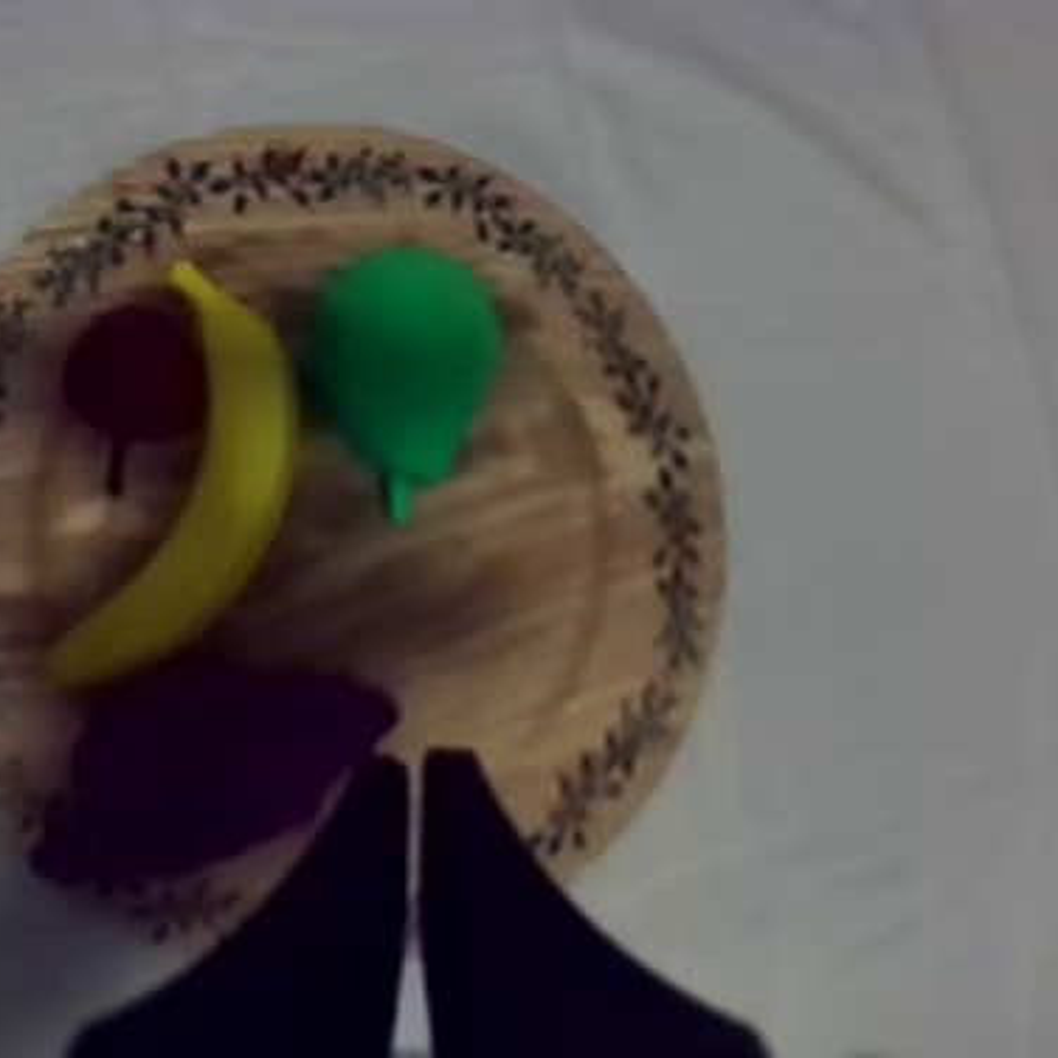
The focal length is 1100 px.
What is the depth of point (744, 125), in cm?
44.7
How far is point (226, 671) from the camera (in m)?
0.35
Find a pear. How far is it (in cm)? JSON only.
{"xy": [400, 361], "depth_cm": 35.5}
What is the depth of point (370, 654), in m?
0.39
